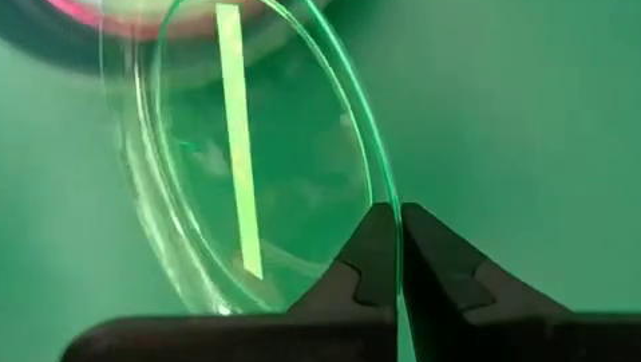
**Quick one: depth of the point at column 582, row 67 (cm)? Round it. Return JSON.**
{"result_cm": 19}

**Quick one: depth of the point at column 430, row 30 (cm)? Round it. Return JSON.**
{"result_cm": 21}

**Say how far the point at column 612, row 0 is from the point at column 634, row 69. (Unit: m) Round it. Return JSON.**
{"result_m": 0.03}

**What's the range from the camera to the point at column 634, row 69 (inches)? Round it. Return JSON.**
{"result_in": 7}

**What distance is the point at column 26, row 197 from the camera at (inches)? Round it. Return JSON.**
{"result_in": 11}

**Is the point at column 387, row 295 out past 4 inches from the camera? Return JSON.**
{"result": false}

